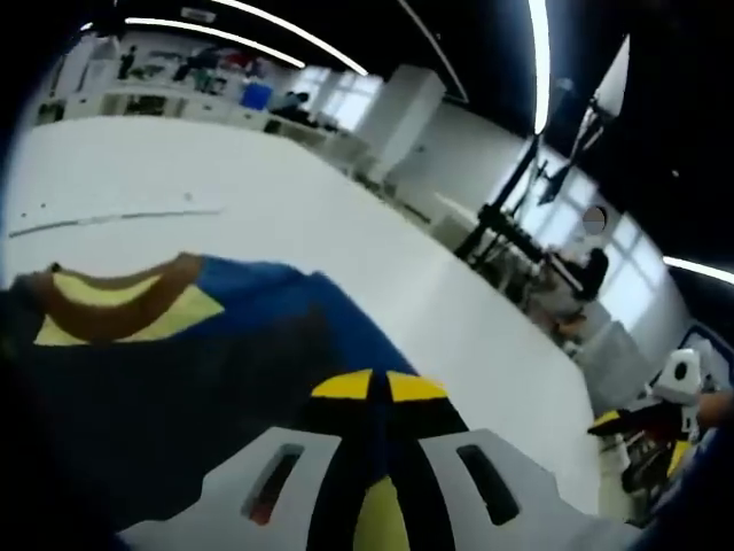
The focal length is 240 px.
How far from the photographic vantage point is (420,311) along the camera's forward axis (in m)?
0.255

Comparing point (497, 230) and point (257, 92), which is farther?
point (257, 92)

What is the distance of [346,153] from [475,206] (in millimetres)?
2673

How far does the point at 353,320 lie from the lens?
0.166 m

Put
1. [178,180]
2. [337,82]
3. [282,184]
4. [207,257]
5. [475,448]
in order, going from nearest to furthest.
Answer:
[475,448], [207,257], [178,180], [282,184], [337,82]

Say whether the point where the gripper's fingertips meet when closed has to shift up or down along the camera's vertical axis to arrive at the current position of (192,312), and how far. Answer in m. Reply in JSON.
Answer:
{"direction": "up", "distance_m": 0.027}

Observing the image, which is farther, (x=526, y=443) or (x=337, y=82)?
(x=337, y=82)

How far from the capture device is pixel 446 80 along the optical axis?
3.255 metres

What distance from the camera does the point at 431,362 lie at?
0.195 metres

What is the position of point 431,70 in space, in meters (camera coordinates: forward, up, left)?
(3.010, 3.338, -0.913)

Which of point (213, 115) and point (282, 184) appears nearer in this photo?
point (282, 184)

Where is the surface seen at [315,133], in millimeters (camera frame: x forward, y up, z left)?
(2151, 1379, 625)

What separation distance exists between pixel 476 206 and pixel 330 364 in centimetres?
435.0

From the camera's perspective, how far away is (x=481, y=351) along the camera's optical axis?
246 millimetres

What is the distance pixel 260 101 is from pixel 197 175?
2.122 metres

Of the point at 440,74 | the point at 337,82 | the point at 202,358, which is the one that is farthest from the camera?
the point at 337,82

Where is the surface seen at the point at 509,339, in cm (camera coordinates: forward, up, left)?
(31.4, -10.3, -19.6)

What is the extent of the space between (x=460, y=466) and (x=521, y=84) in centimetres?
416.2

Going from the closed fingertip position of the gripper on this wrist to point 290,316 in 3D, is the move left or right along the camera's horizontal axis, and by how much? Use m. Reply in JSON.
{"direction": "left", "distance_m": 0.053}

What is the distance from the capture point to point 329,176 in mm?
577

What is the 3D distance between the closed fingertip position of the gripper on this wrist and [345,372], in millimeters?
21

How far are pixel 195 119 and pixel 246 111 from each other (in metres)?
0.451

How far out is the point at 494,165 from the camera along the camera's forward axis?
368.1 centimetres

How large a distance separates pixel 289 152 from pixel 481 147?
4.208 metres

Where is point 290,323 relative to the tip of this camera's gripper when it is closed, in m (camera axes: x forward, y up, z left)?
(0.019, 0.017, 0.052)

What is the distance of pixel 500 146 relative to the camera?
3573 millimetres

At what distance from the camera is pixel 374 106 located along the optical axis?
12.010ft
